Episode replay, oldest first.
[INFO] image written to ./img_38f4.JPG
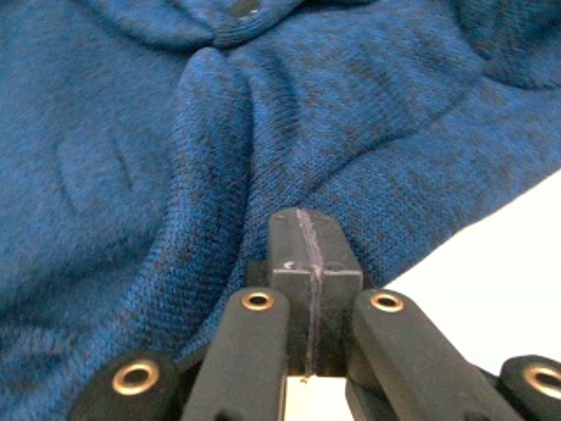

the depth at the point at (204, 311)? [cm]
9.9 centimetres
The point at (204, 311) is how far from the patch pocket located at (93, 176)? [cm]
5.4 centimetres
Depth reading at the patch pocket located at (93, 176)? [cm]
11.3 centimetres
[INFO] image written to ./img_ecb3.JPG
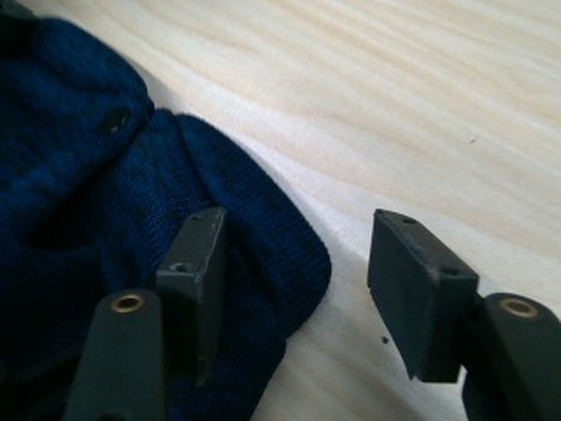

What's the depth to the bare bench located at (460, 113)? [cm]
14.2 centimetres
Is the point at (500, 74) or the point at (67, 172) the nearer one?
the point at (67, 172)
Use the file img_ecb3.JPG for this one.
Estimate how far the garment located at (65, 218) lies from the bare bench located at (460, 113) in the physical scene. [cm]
13.8 centimetres
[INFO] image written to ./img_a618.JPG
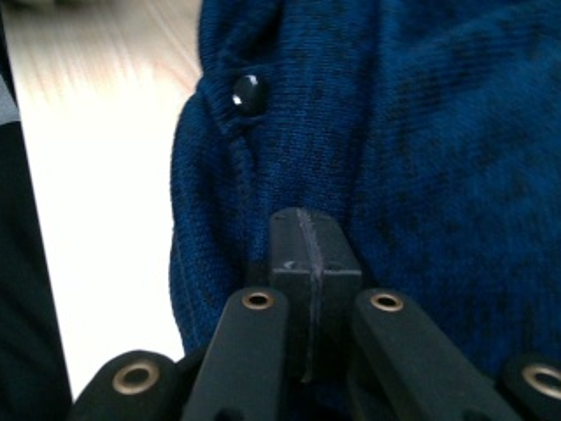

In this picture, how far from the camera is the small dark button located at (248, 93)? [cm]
14.4 centimetres
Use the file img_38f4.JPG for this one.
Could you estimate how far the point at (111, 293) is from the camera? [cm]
9.7 centimetres
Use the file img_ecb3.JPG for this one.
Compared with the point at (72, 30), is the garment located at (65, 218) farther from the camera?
no
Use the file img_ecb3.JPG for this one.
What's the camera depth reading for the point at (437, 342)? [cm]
7.1 centimetres
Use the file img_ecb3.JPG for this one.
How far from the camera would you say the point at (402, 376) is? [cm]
11.0 centimetres
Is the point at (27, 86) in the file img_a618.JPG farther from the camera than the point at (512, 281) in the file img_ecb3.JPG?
yes
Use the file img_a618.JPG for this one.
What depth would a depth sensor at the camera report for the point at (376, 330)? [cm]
6.2 centimetres
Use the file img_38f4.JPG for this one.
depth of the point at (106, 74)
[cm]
14.9 centimetres
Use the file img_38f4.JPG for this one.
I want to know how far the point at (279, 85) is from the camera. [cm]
13.4 centimetres
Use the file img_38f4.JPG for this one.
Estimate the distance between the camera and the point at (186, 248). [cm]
9.5 centimetres
